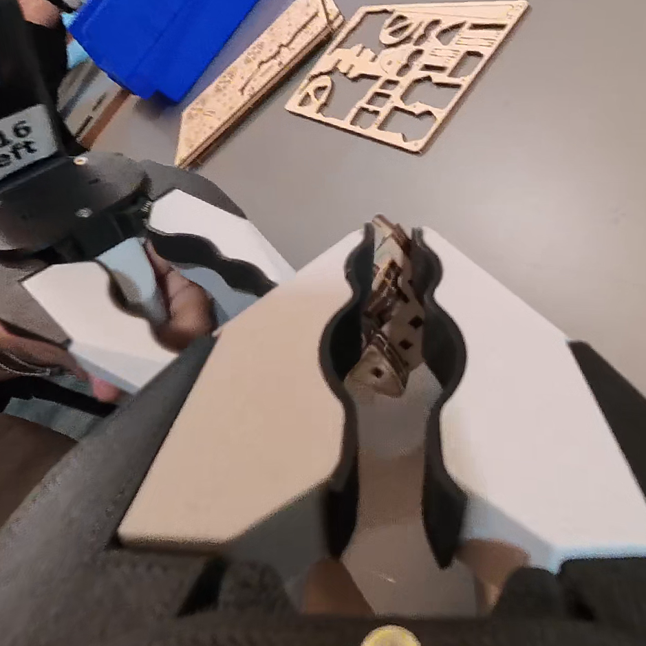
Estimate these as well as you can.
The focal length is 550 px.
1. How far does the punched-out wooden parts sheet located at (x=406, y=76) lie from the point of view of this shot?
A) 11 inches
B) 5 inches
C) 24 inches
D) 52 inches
A) 11 inches
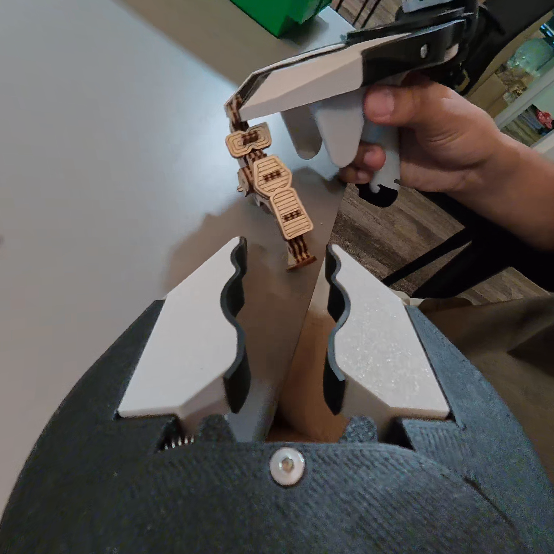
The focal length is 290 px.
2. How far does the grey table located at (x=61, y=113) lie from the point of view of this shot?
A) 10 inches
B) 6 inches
B) 6 inches
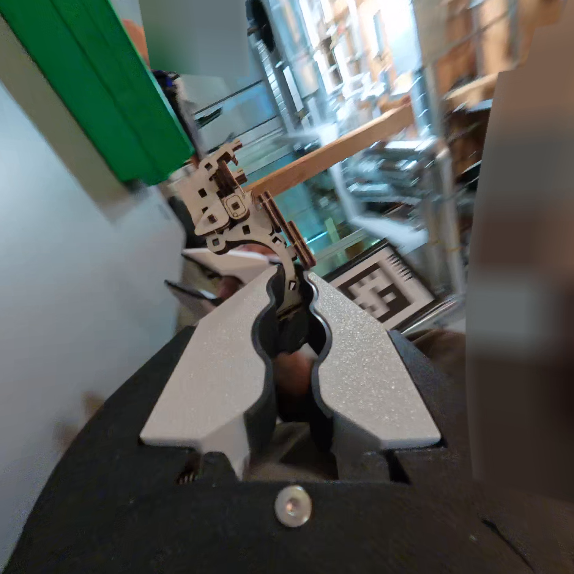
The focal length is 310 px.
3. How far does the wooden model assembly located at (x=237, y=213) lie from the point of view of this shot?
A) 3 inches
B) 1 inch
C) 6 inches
C) 6 inches
